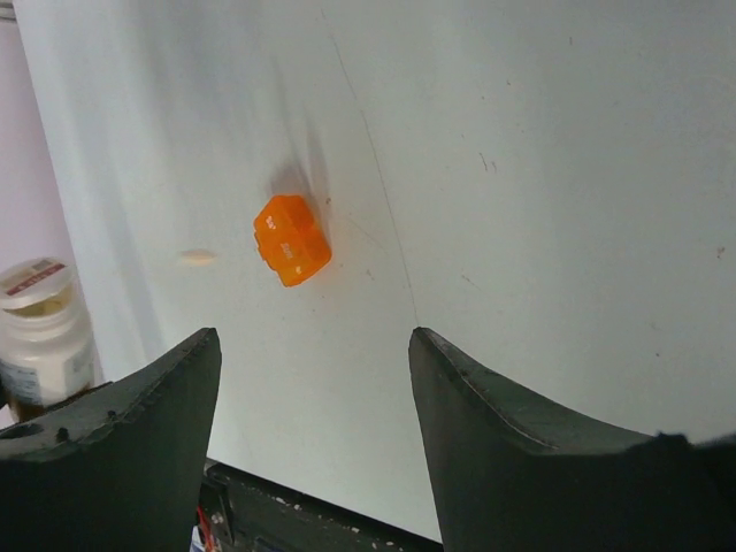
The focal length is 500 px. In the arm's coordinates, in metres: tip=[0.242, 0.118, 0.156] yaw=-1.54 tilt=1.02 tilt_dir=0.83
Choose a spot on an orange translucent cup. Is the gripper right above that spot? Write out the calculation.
Orange translucent cup: pixel (293, 247)
Where the gripper would land: (531, 268)
Gap right in the picture ≈ -0.150 m
Gap up in the picture ≈ -0.008 m (as if seen from straight overhead; perspective puts the point's pixel above the landing spot)
Picture right, in the arm's axes = (cos(yaw), sin(yaw)) = (cos(-1.54), sin(-1.54)) = (0.031, -1.000)
Picture up, in the arm's axes = (-sin(yaw), cos(yaw)) = (1.000, 0.031)
Move = gap right × picture right + gap up × picture up = -0.150 × (0.031, -1.000) + (-0.008) × (1.000, 0.031) = (-0.013, 0.150) m
New position = tip + move = (0.242, 0.118) + (-0.013, 0.150) = (0.229, 0.268) m
Length of the move = √((-0.013)² + 0.150²) = 0.151 m
Lined up (within 0.02 m)? 0.151 ≥ 0.02, so no
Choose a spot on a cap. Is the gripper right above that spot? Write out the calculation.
Cap: pixel (37, 278)
Where the gripper would land: (531, 268)
Gap right in the picture ≈ -0.171 m
Gap up in the picture ≈ -0.009 m
Picture right, in the arm's axes = (cos(yaw), sin(yaw)) = (cos(-1.54), sin(-1.54)) = (0.031, -1.000)
Picture up, in the arm's axes = (-sin(yaw), cos(yaw)) = (1.000, 0.031)
Move = gap right × picture right + gap up × picture up = -0.171 × (0.031, -1.000) + (-0.009) × (1.000, 0.031) = (-0.014, 0.171) m
New position = tip + move = (0.242, 0.118) + (-0.014, 0.171) = (0.228, 0.289) m
Length of the move = √((-0.014)² + 0.171²) = 0.172 m
Lined up (within 0.02 m)? 0.172 ≥ 0.02, so no
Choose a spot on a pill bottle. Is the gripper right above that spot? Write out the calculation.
Pill bottle: pixel (43, 345)
Where the gripper would land: (531, 268)
Gap right in the picture ≈ -0.166 m
Gap up in the picture ≈ -0.043 m
Picture right, in the arm's axes = (cos(yaw), sin(yaw)) = (cos(-1.54), sin(-1.54)) = (0.031, -1.000)
Picture up, in the arm's axes = (-sin(yaw), cos(yaw)) = (1.000, 0.031)
Move = gap right × picture right + gap up × picture up = -0.166 × (0.031, -1.000) + (-0.043) × (1.000, 0.031) = (-0.048, 0.165) m
New position = tip + move = (0.242, 0.118) + (-0.048, 0.165) = (0.194, 0.283) m
Length of the move = √((-0.048)² + 0.165²) = 0.172 m
Lined up (within 0.02 m)? 0.172 ≥ 0.02, so no
